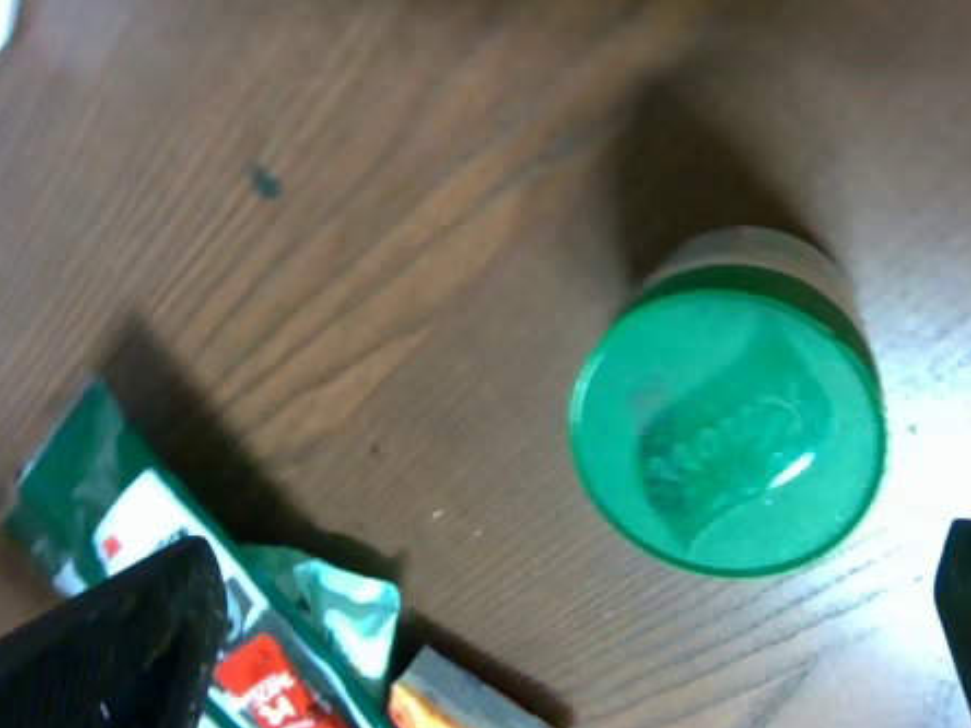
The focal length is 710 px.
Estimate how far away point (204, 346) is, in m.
0.29
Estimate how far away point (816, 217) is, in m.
0.21
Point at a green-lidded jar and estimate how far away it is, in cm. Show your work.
Position in the image: (727, 412)
Edge pixels: (576, 457), (871, 362)
Size in pixels = √((871 - 576)² + (457 - 362)²) = 310 px
Real size ≈ 6.4 cm
Depth = focal length · real size / size in pixels = 710 · 6.4 / 310 = 14.7 cm
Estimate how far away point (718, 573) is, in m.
0.15
